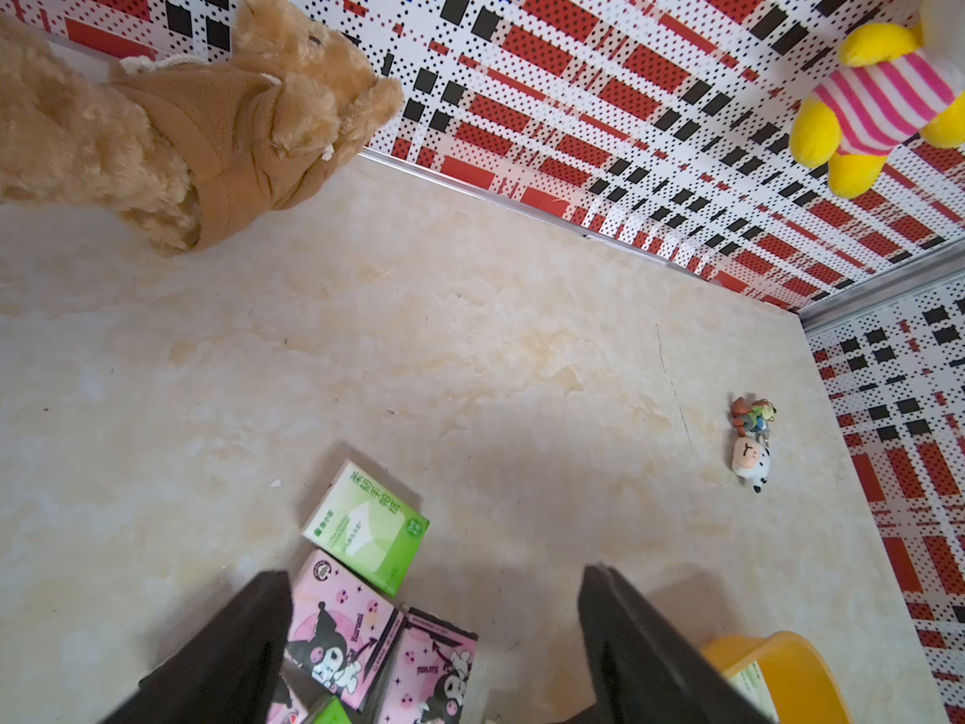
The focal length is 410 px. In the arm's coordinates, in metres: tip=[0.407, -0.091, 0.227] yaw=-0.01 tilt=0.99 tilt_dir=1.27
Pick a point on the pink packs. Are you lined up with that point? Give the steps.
Pink packs: pixel (336, 634)
Where the gripper would land, going straight down: (309, 580)
Error right in the picture ≈ 0.019 m
Error up in the picture ≈ -0.027 m
Picture right, in the arm's axes = (cos(yaw), sin(yaw)) = (cos(-0.01), sin(-0.01)) = (1.000, -0.010)
Picture up, in the arm's axes = (-sin(yaw), cos(yaw)) = (0.010, 1.000)
Move = error right * picture right + error up * picture up = 0.019 * (1.000, -0.010) + (-0.027) * (0.010, 1.000) = (0.019, -0.027) m
Goal = tip + move = (0.407, -0.091) + (0.019, -0.027) = (0.426, -0.118) m
Length of the move = sqrt(0.019^2 + (-0.027)^2) = 0.033 m
Lined up (within 0.02 m)? 0.033 >= 0.02, so no
